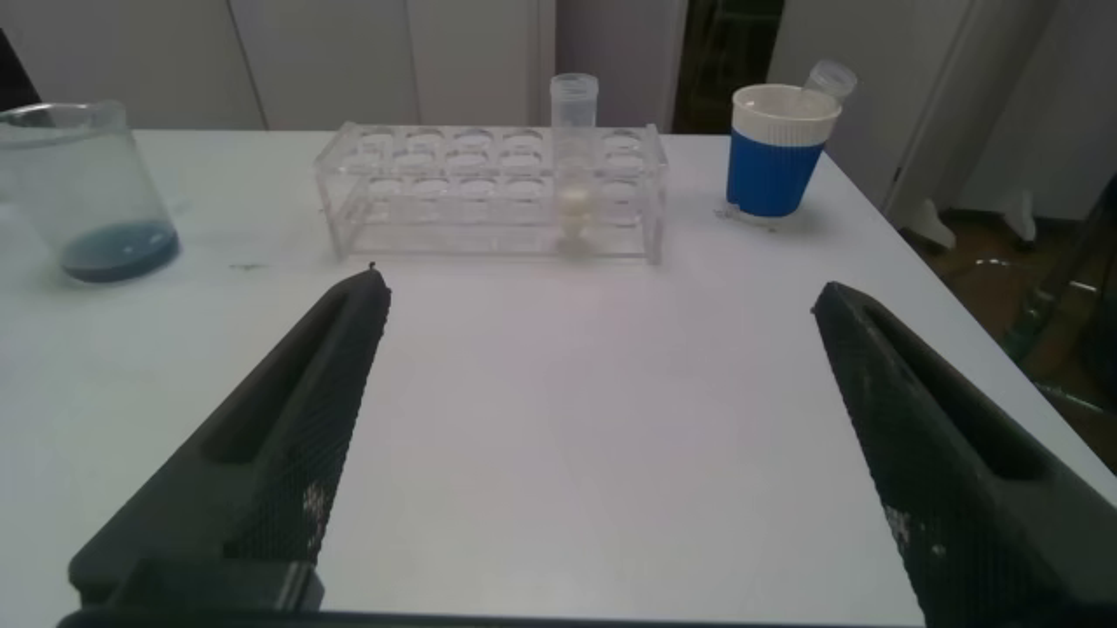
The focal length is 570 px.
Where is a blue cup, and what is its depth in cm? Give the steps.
Pixel: (761, 184)
Edges: (778, 217), (788, 86)
Size in pixels = √((788 − 778)² + (217 − 86)²) = 131 px
Real size ≈ 10.2 cm
Distance = focal length × real size ÷ size in pixels = 570 × 10.2 ÷ 131 = 44.4 cm
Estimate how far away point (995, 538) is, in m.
0.071
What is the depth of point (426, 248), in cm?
42.1
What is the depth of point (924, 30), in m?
1.306
